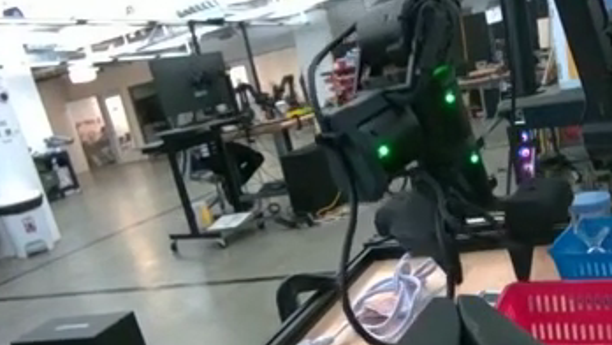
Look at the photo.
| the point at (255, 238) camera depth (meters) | 4.454 |
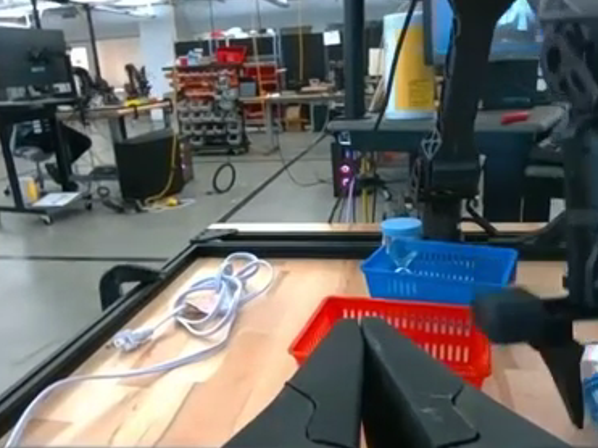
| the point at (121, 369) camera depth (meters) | 0.497 |
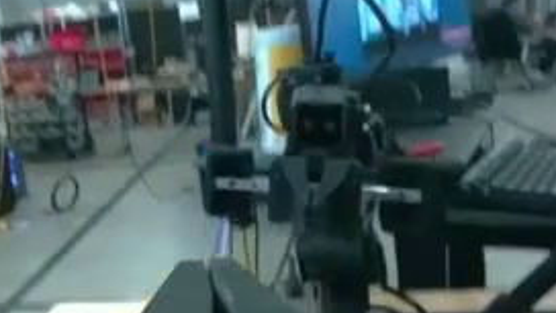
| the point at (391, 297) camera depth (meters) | 0.880 |
